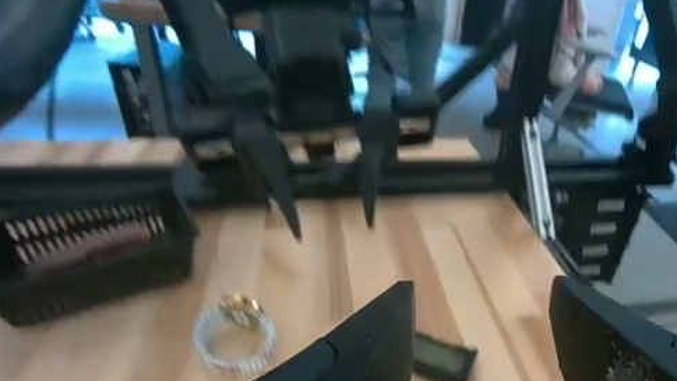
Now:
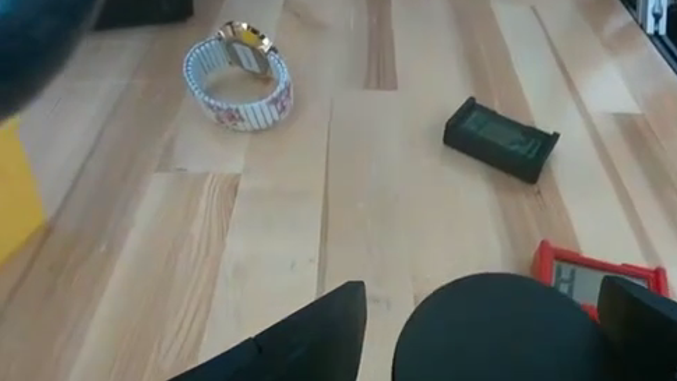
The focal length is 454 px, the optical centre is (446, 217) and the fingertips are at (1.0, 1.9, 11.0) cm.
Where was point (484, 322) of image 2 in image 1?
out of view
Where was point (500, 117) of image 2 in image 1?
[434, 341]
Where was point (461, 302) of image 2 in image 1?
out of view
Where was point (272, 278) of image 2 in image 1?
out of view
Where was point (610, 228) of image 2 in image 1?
out of view
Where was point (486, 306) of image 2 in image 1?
out of view
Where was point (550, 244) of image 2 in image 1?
out of view
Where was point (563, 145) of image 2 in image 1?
[483, 354]
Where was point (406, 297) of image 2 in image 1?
out of view
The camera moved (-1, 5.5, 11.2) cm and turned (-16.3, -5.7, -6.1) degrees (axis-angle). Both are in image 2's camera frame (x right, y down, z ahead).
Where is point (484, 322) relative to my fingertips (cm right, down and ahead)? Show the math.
Same point in image 1: out of view, so can't triangulate
Estimated depth ≈ 9.3 cm
Right of the camera = (x - centre x) · depth / focal length = (484 - 446) · 9.3 / 454 = 0.8 cm
Down from the camera = (y - centre y) · depth / focal length = (322 - 217) · 9.3 / 454 = 2.2 cm
From the fingertips = (right, down, depth) - fingertips = (0.8, 2.2, 9.3) - (1.0, 1.9, 11.0) = (-0.2, 0.3, -1.7) cm
Would the fingertips close on that exact spot? yes
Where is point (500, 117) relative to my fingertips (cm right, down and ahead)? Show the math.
Same point in image 1: (434, 341)
Lens distortion: small
Without the rotation = (434, 341) rotated by (16.3, 5.7, 6.1) degrees = (473, 210)
Parallax in y = 210 - 117 = 93 px
Pixels from centre = 210 - 217 = -7 px
Depth = (focal length · move down - pixels from centre · move ahead) / parallax = (454 · 5.5 - (-7) · 11.2) / 93 = (2497 - (-78.4)) / 93 = 2575.4 / 93 = 27.7 cm
Right of the camera = (x - centre x) · depth / focal length = (500 - 446) · 27.7 / 454 = 3.3 cm
Down from the camera = (y - centre y) · depth / focal length = (117 - 217) · 27.7 / 454 = -6.1 cm
From the fingertips = (right, down, depth) - fingertips = (3.3, -6.1, 27.7) - (1.0, 1.9, 11.0) = (2.3, -8.0, 16.7) cm
Would the fingertips close on that exact spot? no
